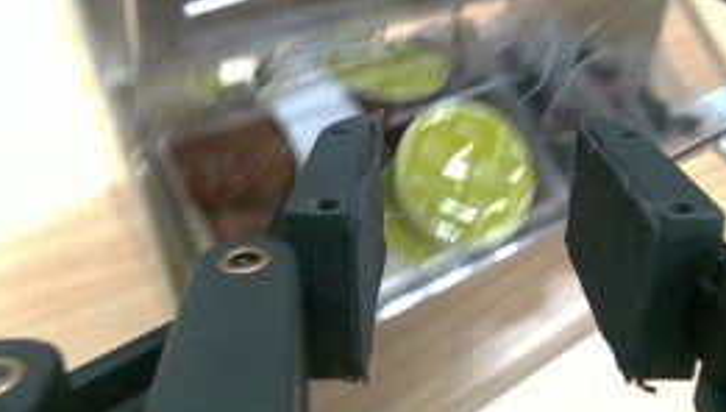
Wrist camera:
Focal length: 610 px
farther from camera: the point at (273,101) or the point at (677,73)?
The point at (677,73)

Estimate the camera's range to the yellow-green capsule @ (465,173).
21.2 cm

Does the point at (95,165) fall at a range of less than 20 cm from the camera? (yes/no)
No

How far from the camera would you say the point at (98,135) is?
34.4 cm

Tell me how far into the scene the point at (18,57) sits, measured from the camera.
38.2 cm

Need depth of the point at (148,276) from the camera.
28.6 cm

